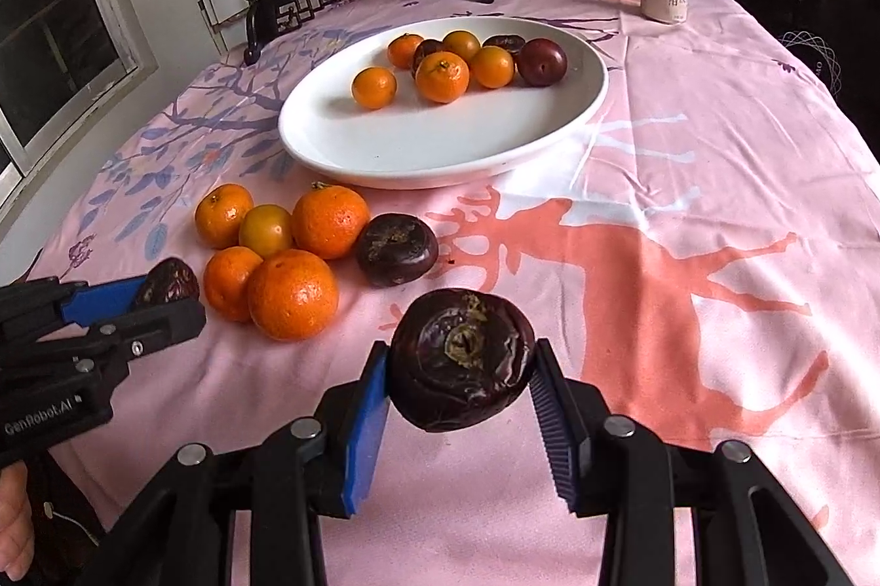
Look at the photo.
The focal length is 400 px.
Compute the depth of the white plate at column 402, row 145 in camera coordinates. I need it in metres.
0.27 metres.
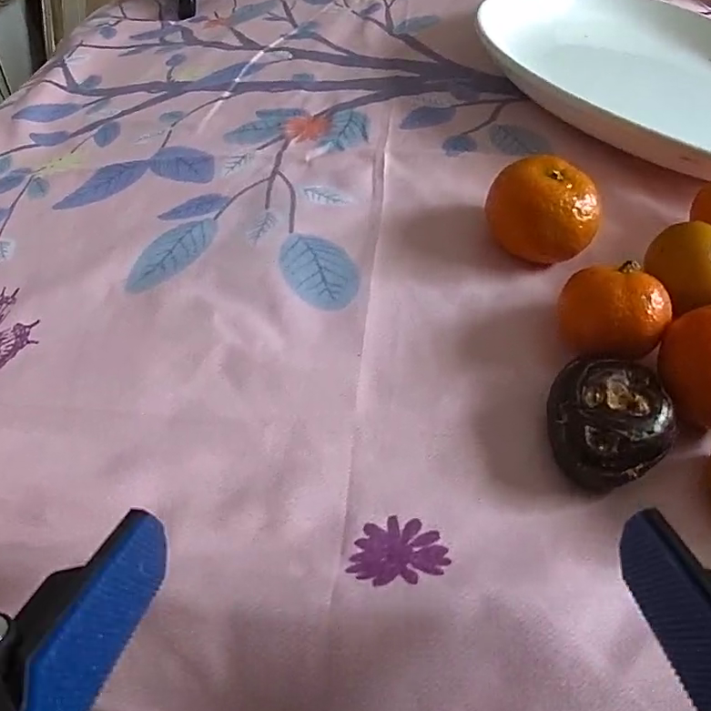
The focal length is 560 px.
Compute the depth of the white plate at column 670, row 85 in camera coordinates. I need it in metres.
0.31 metres.
